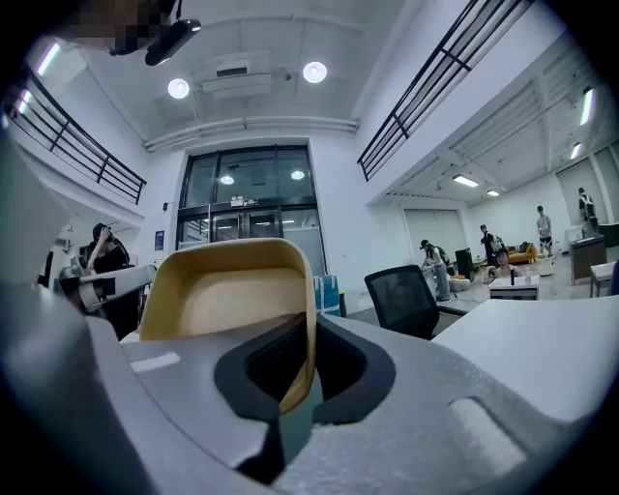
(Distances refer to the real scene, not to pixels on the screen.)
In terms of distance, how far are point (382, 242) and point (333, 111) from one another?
3.663m

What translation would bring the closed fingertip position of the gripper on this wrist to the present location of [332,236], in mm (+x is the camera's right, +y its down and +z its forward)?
(493, -189, 2945)

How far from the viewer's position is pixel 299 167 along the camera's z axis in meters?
3.611

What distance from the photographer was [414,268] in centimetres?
92.2

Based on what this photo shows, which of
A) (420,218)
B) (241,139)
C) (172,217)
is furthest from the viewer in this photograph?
(420,218)

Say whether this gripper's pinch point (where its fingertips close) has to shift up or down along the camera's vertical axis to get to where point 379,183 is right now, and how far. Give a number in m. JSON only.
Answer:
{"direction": "up", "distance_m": 1.270}

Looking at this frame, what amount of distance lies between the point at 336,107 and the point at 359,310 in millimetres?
4970

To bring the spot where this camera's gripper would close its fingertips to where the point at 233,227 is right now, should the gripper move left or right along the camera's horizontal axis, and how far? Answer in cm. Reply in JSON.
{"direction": "left", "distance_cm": 165.6}

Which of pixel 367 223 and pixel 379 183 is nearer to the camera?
pixel 379 183

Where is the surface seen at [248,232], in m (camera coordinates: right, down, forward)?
(-1.326, -0.225, 3.054)

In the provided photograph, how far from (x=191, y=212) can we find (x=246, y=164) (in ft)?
5.915

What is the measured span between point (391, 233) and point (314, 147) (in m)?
2.874

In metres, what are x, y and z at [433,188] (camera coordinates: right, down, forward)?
(3.258, -1.434, 3.023)

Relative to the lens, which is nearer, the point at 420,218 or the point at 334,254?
the point at 334,254

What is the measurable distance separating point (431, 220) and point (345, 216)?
3.021 meters

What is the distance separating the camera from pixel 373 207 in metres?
3.301

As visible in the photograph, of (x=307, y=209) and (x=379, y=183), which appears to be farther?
(x=307, y=209)

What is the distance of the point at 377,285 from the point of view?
0.850 meters

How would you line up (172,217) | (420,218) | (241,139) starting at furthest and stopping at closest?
(420,218) > (241,139) > (172,217)

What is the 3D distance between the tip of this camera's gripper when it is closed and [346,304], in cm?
294.8

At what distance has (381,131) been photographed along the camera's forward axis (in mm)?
2382

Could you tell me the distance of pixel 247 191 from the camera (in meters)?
3.296

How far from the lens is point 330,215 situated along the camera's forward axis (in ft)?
10.236

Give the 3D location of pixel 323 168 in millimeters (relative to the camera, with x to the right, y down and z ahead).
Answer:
(346, -1774, 3282)

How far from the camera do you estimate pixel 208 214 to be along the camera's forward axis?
2943 mm

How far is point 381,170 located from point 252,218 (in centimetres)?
287.8

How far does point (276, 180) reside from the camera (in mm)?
3454
